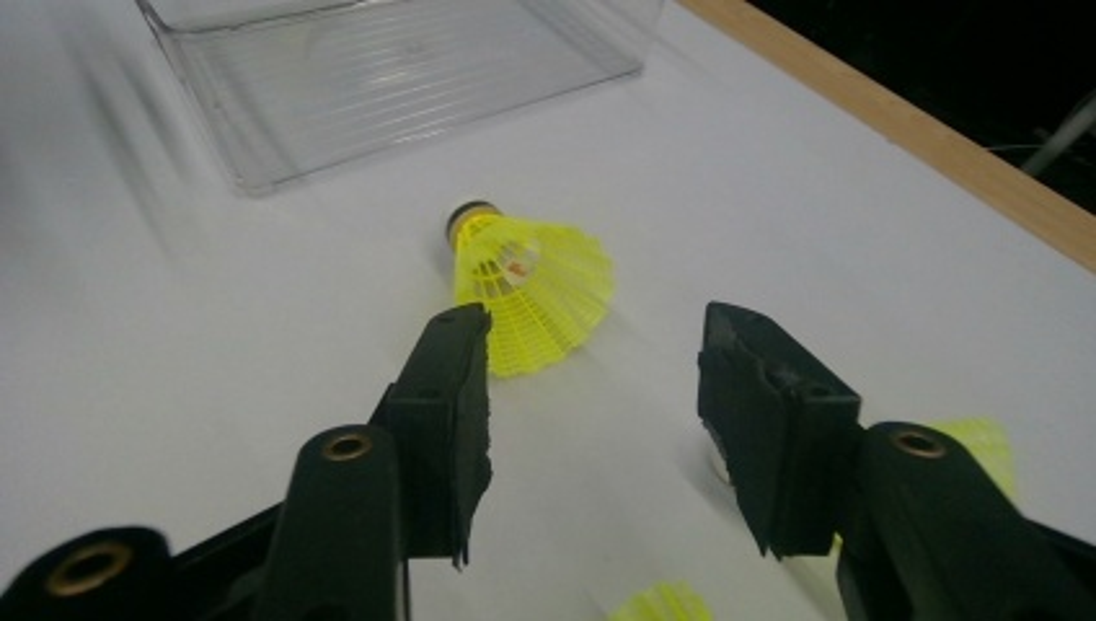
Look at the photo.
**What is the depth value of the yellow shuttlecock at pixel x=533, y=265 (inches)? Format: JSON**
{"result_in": 8.8}

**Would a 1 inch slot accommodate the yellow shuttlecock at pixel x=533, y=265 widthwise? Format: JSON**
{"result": false}

